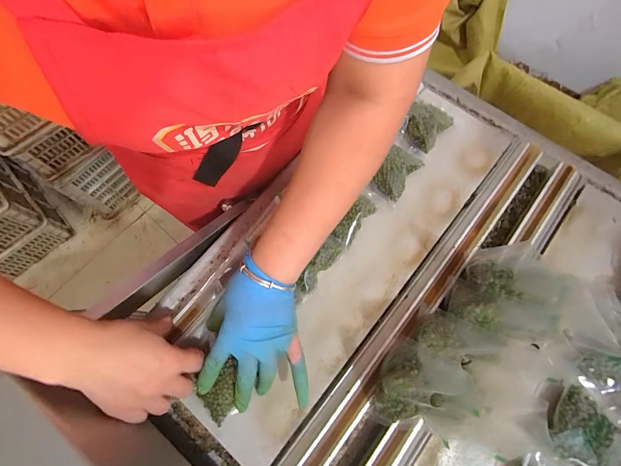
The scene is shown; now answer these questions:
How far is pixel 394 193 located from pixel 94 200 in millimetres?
1223

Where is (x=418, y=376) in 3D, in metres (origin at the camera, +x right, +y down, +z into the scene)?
(0.114, 0.151, 0.320)

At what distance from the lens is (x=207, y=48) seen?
0.17 m

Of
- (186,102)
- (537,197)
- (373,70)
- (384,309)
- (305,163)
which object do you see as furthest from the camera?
(537,197)

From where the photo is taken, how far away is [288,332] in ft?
1.10

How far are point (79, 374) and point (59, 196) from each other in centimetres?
149.5

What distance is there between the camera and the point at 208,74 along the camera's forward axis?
0.609ft

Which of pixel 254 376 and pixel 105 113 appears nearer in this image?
pixel 105 113

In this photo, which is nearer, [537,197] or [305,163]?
[305,163]

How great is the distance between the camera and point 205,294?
1.293 feet

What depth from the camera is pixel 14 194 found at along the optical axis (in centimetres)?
111.1

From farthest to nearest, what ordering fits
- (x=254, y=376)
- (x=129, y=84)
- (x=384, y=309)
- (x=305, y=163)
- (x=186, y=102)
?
1. (x=384, y=309)
2. (x=254, y=376)
3. (x=305, y=163)
4. (x=186, y=102)
5. (x=129, y=84)

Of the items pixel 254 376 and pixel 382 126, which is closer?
pixel 382 126

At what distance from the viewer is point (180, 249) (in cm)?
44.7

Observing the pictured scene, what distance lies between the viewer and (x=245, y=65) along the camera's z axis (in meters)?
0.19

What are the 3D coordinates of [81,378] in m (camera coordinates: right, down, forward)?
(-0.197, 0.125, 0.252)

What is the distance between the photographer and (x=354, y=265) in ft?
1.41

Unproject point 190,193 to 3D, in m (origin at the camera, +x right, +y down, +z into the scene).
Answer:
(-0.201, -0.065, 0.500)

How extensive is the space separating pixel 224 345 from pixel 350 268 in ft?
0.65

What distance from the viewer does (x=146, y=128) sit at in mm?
223

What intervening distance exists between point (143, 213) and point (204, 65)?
1310 millimetres

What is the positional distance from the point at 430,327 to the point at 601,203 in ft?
1.22

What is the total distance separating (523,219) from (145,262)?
1295mm
